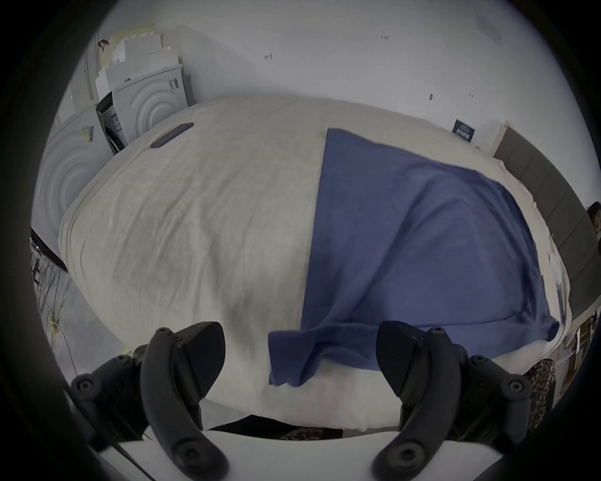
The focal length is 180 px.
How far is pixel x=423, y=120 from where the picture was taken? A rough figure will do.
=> approximately 73 centimetres
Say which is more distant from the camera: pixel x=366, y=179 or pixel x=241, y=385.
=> pixel x=366, y=179
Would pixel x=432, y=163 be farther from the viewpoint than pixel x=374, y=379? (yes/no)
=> yes
